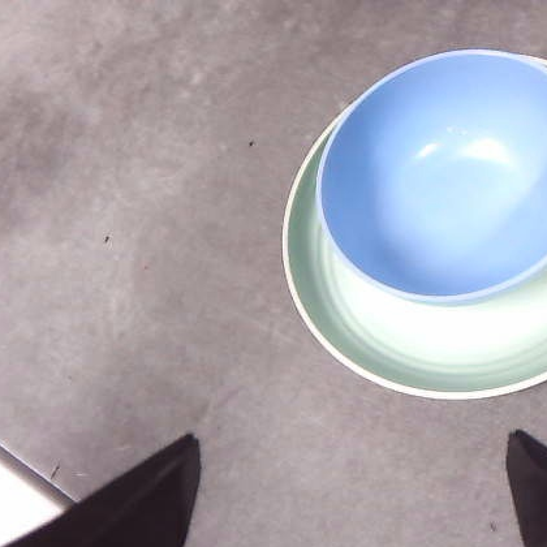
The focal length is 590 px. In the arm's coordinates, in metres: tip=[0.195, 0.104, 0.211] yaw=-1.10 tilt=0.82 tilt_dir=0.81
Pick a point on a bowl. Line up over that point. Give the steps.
Bowl: pixel (460, 171)
Where the gripper would land: (484, 511)
Gap right in the picture ≈ 0.003 m
Gap up in the picture ≈ 0.193 m
Picture right, in the arm's axes = (cos(yaw), sin(yaw)) = (cos(-1.10), sin(-1.10)) = (0.454, -0.891)
Picture up, in the arm's axes = (-sin(yaw), cos(yaw)) = (0.891, 0.454)
Move = gap right × picture right + gap up × picture up = 0.003 × (0.454, -0.891) + 0.193 × (0.891, 0.454) = (0.173, 0.085) m
Goal = tip + move = (0.195, 0.104) + (0.173, 0.085) = (0.368, 0.189) m
Distance to move = √(0.173² + 0.085²) = 0.193 m
Lined up before the move (within 0.02 m)? 0.193 ≥ 0.02, so no
